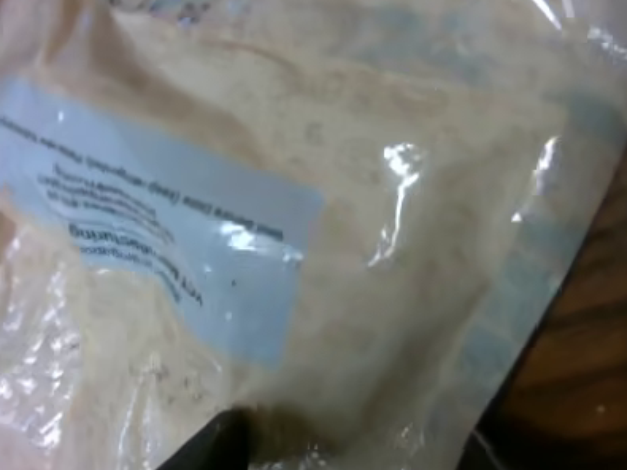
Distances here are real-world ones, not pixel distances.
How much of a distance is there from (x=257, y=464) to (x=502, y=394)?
0.161 feet

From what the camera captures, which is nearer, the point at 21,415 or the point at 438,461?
the point at 438,461

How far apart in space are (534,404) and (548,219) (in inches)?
1.29

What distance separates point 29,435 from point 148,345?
5.9 centimetres

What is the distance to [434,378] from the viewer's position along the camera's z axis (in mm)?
85

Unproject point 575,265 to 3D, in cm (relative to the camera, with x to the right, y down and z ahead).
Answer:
(4.0, 0.5, 7.6)

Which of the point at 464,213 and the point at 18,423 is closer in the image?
the point at 464,213

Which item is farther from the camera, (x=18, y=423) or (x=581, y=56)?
(x=18, y=423)

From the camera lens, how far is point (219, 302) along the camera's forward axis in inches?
3.75

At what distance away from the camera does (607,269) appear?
7.4 cm

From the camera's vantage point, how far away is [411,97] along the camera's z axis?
0.265ft

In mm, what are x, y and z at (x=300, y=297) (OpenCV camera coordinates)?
(-2, 10, 86)

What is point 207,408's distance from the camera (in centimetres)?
10.5

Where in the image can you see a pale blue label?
[154,205]

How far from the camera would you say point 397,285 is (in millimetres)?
80

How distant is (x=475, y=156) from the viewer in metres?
0.075

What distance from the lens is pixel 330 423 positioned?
0.300ft
